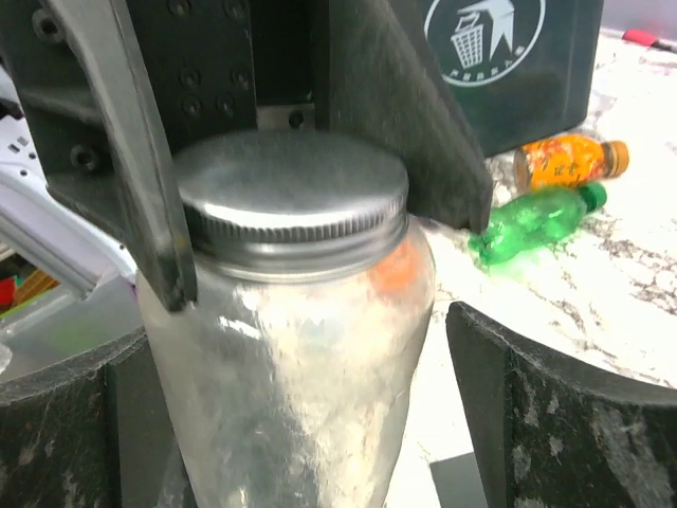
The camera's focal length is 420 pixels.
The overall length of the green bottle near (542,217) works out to 16.1 centimeters.
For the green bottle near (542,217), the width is 6.0 centimeters.
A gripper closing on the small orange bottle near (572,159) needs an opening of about 6.1 centimeters.
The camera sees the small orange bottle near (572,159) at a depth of 47.3 centimeters.
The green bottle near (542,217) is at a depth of 44.5 centimeters.
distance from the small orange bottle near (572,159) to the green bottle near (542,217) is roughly 9.0 centimeters
